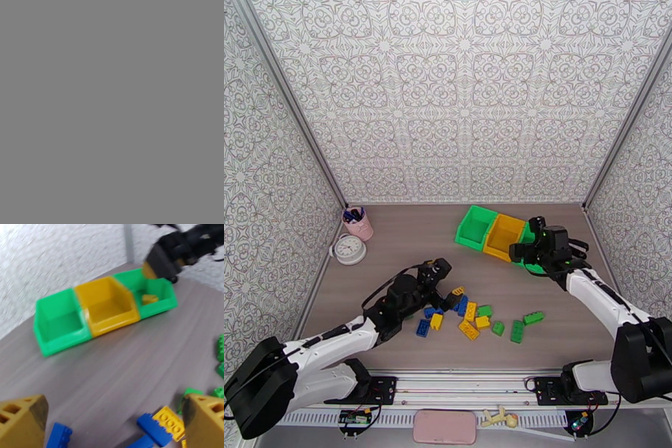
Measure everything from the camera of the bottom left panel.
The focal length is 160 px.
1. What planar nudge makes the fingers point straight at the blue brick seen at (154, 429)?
60 millimetres to the right and 125 millimetres down should do it.
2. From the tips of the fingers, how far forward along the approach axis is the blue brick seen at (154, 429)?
Roughly 38 millimetres ahead of the tips.
